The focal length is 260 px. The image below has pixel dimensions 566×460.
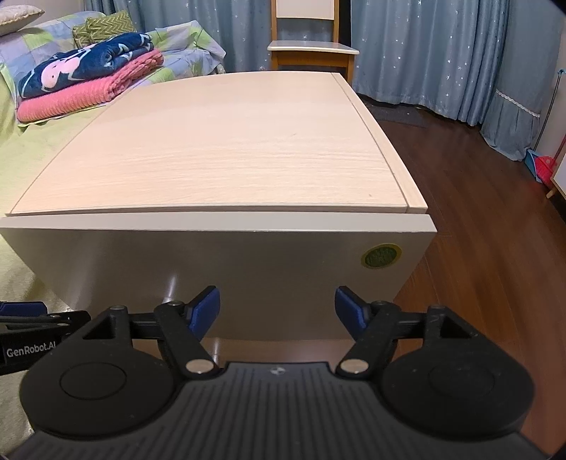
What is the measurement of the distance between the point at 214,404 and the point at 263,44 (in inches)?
64.61

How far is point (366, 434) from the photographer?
0.119 feet

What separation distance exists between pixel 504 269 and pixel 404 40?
4.549 feet

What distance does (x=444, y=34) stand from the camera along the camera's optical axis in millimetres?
1115

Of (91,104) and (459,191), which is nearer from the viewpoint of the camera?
(91,104)

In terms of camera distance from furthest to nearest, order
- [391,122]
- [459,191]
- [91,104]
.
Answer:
[391,122] → [459,191] → [91,104]

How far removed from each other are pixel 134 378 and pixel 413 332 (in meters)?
0.086

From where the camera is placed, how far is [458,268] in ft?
2.345

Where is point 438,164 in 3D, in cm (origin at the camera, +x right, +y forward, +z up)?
(75.2, 111.3, 33.4)

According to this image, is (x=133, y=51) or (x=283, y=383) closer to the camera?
(x=283, y=383)

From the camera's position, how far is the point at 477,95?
4.399 feet

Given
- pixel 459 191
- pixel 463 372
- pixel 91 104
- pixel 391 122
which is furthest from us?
pixel 391 122

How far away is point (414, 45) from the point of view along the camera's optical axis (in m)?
1.235

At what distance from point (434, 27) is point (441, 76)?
0.358 m

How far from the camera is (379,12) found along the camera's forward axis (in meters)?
1.095

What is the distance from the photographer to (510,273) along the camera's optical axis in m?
0.689

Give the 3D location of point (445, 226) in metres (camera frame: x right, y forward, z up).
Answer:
(0.582, 0.836, 0.023)

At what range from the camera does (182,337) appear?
7.1 centimetres

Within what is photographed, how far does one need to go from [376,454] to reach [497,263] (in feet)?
3.348

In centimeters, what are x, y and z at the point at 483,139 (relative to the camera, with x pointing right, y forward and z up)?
(140.8, 140.8, 65.8)

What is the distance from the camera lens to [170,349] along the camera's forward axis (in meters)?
0.065

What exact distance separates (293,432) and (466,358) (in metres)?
0.048
